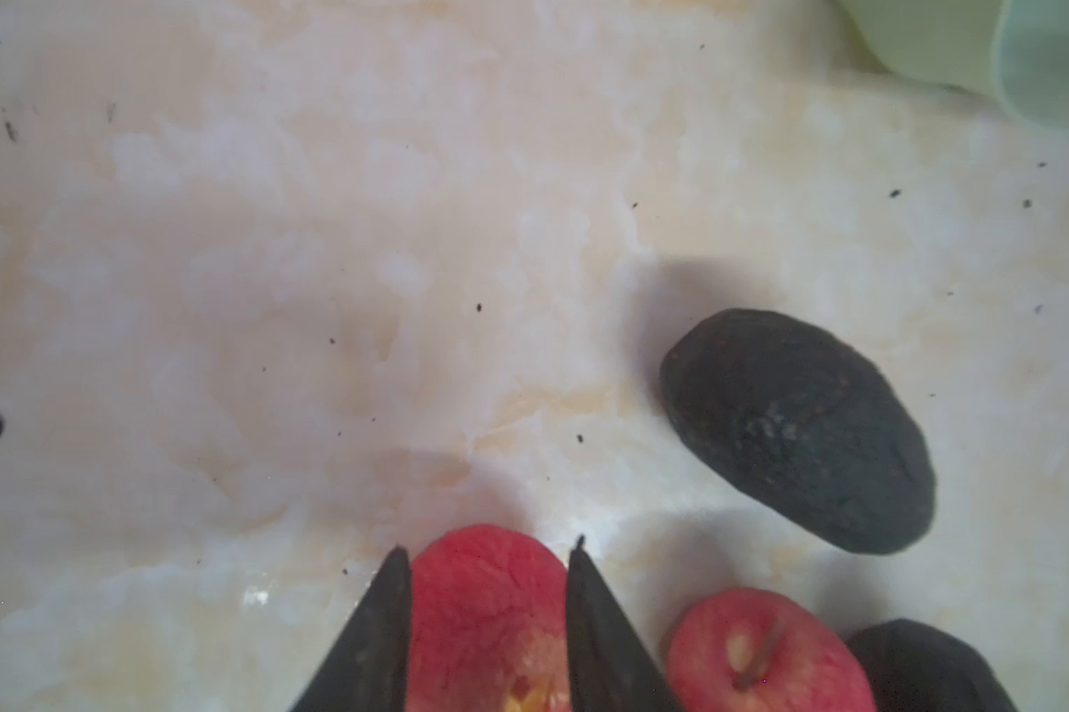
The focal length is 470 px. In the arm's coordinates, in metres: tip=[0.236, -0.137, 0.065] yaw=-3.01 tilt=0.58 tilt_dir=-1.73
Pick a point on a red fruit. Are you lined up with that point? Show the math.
Red fruit: pixel (764, 668)
Spot straight below the gripper: (463, 535)
Error right in the picture ≈ 0.082 m
Error up in the picture ≈ -0.038 m
Picture right, in the arm's axes = (cos(yaw), sin(yaw)) = (cos(-3.01), sin(-3.01)) = (-0.991, -0.131)
Picture up, in the arm's axes = (-sin(yaw), cos(yaw)) = (0.131, -0.991)
Move = error right * picture right + error up * picture up = 0.082 * (-0.991, -0.131) + (-0.038) * (0.131, -0.991) = (-0.086, 0.027) m
New position = tip + move = (0.236, -0.137) + (-0.086, 0.027) = (0.150, -0.110) m
Distance to move = sqrt((-0.086)^2 + 0.027^2) = 0.090 m
Lined up (within 0.02 m)? 0.090 >= 0.02, so no
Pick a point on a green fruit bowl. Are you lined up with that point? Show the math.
Green fruit bowl: pixel (1038, 25)
Spot straight below the gripper: (463, 535)
Error right in the picture ≈ 0.244 m
Error up in the picture ≈ 0.169 m
Picture right, in the arm's axes = (cos(yaw), sin(yaw)) = (cos(-3.01), sin(-3.01)) = (-0.991, -0.131)
Picture up, in the arm's axes = (-sin(yaw), cos(yaw)) = (0.131, -0.991)
Move = error right * picture right + error up * picture up = 0.244 * (-0.991, -0.131) + 0.169 * (0.131, -0.991) = (-0.220, -0.199) m
New position = tip + move = (0.236, -0.137) + (-0.220, -0.199) = (0.016, -0.336) m
Distance to move = sqrt((-0.220)^2 + (-0.199)^2) = 0.297 m
Lined up (within 0.02 m)? 0.297 >= 0.02, so no
